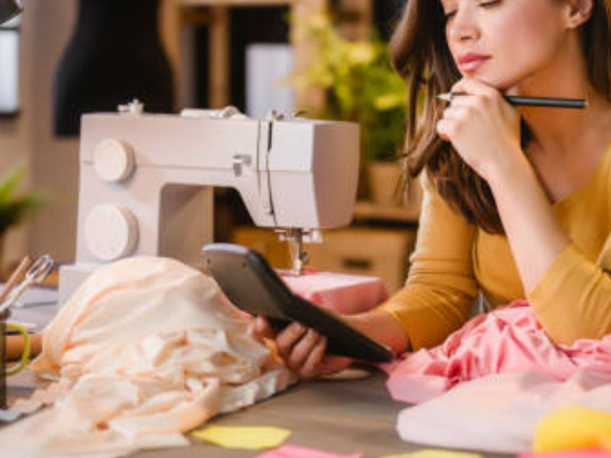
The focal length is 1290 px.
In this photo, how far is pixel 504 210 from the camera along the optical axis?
1.59 m

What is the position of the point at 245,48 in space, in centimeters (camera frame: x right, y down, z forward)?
(-23, -70, 502)

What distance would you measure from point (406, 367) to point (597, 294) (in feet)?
0.81

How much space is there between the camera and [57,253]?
4564 millimetres

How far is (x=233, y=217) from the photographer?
4.73 m

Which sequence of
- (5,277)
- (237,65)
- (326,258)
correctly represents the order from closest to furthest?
(5,277), (326,258), (237,65)

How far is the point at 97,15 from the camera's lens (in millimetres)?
3711

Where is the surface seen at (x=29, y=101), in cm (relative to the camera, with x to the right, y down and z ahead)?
(-93, -43, 437)

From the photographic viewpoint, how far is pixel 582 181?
1.80m

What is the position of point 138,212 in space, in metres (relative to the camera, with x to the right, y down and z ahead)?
(-0.24, -0.02, 1.84)

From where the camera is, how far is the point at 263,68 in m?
4.58

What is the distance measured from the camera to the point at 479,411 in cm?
128

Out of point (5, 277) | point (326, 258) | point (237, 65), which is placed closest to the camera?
point (5, 277)

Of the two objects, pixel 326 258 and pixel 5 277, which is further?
pixel 326 258

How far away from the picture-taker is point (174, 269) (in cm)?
156

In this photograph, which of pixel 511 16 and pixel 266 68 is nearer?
pixel 511 16

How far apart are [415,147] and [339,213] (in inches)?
7.9

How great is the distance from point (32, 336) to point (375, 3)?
332 centimetres

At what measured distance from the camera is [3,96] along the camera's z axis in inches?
170

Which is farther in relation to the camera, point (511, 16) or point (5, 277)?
point (5, 277)

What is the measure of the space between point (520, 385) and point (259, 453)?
30 centimetres

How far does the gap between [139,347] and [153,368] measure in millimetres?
51

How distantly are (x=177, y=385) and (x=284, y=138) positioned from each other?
0.47m
